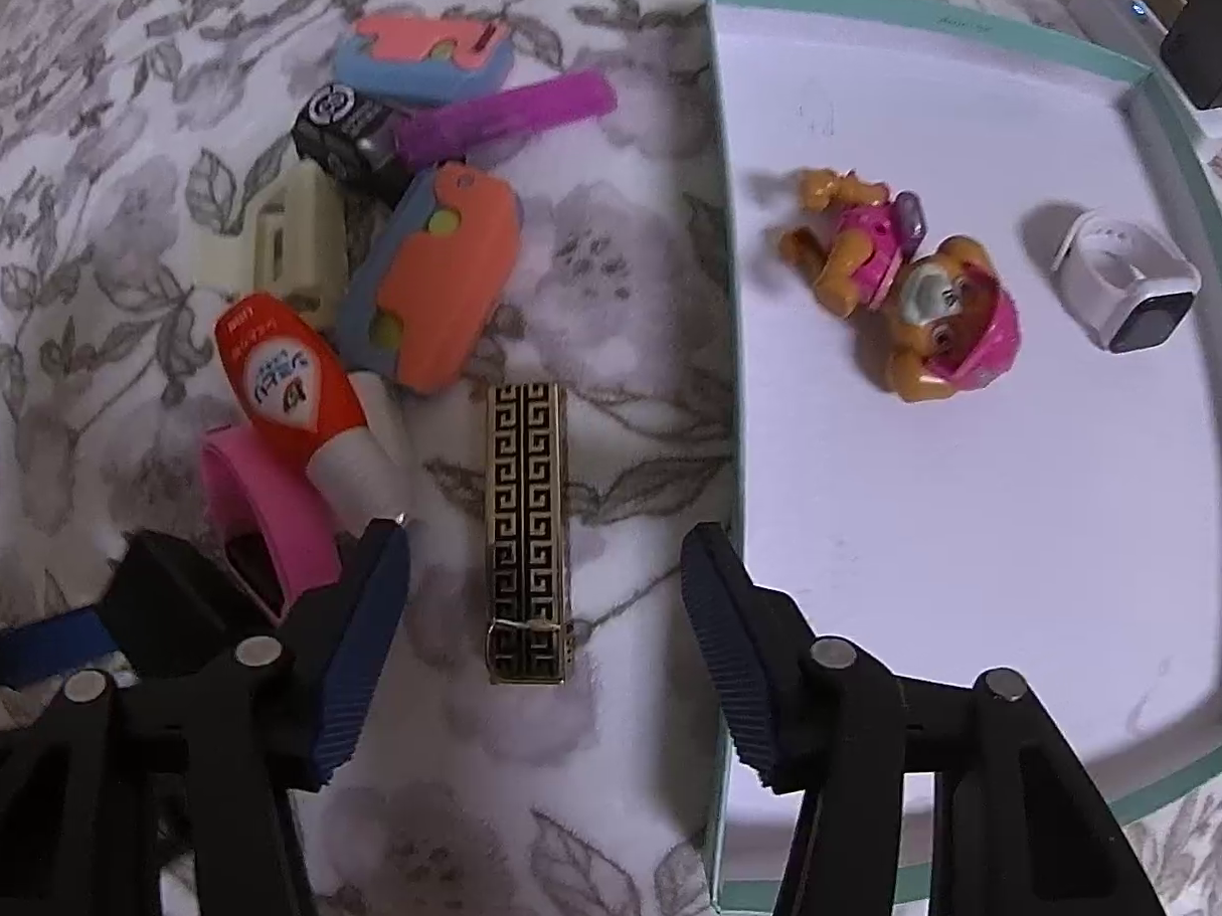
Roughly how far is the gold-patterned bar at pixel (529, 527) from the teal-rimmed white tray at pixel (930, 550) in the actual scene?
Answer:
0.115 m
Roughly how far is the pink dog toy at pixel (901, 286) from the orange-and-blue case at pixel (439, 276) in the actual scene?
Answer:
0.130 m
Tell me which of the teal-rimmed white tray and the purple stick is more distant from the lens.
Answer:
the purple stick
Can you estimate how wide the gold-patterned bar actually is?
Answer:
0.021 m
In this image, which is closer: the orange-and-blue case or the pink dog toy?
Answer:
the pink dog toy
